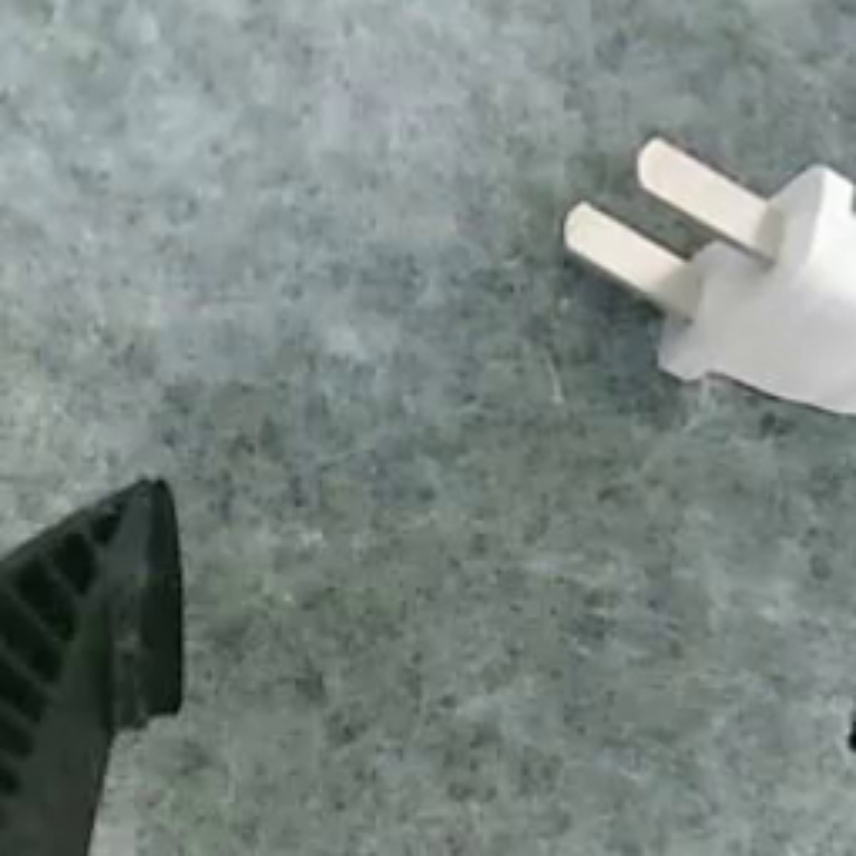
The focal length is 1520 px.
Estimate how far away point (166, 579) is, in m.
0.12
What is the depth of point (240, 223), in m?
0.15
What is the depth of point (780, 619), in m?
0.16
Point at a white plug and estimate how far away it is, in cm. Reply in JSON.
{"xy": [820, 307], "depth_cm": 13.8}
